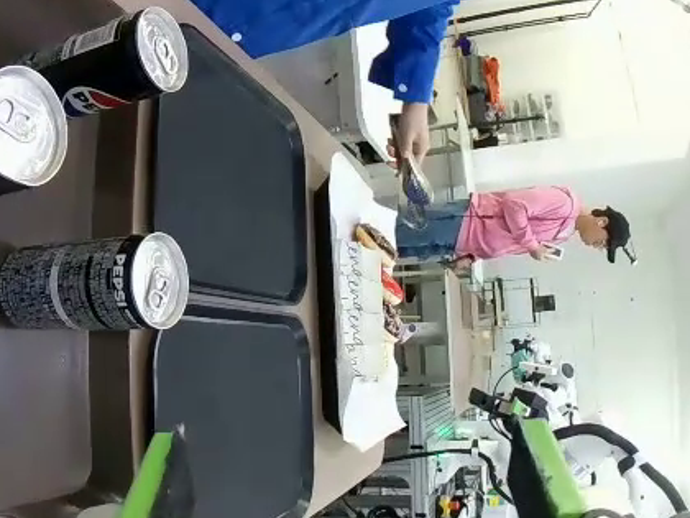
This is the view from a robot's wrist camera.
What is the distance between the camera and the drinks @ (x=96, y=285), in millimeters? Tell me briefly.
The depth of the drinks @ (x=96, y=285) is 288 mm.

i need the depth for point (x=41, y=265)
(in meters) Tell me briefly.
From the lens, point (x=41, y=265) is about 0.307 m away.

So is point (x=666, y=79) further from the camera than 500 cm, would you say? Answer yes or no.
No

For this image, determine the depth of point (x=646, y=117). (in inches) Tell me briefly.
Point (x=646, y=117) has a depth from the camera of 163.6 in.

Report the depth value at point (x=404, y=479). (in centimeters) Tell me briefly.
The depth of point (x=404, y=479) is 263.9 cm.

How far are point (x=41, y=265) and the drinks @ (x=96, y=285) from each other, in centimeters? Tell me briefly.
The drinks @ (x=96, y=285) lies at a distance from point (x=41, y=265) of about 4.8 cm.

